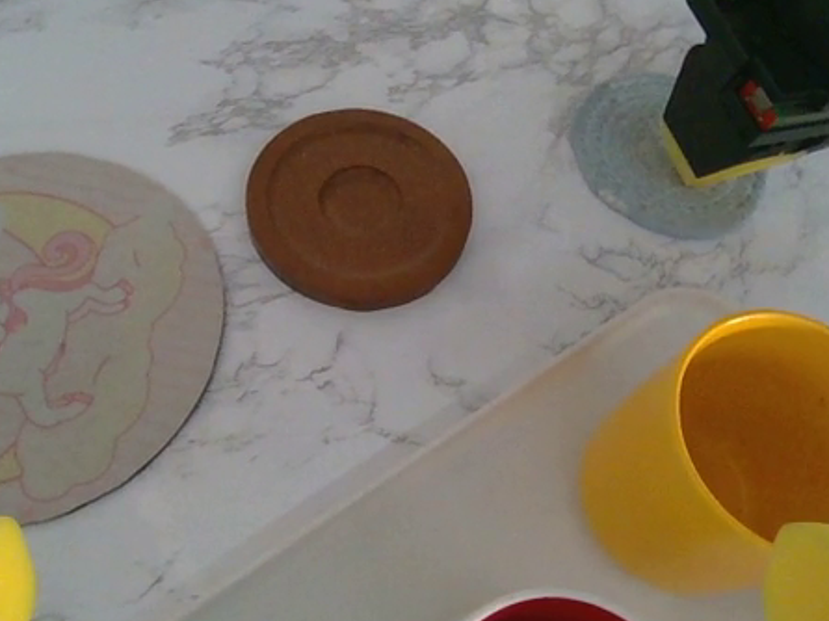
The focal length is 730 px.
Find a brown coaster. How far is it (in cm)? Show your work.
Position in the image: (359, 207)
Edges: (246, 210), (473, 210)
Apparent size = 473 - 246 = 227 px
Physical size ≈ 10.8 cm
Depth = focal length · physical size / apparent size = 730 · 10.8 / 227 = 34.7 cm
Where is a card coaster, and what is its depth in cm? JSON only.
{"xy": [12, 337], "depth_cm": 31.2}
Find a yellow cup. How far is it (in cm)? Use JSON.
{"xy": [764, 449], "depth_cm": 28.8}
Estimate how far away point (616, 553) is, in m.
0.28
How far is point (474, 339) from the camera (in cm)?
33.4
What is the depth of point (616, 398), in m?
0.32
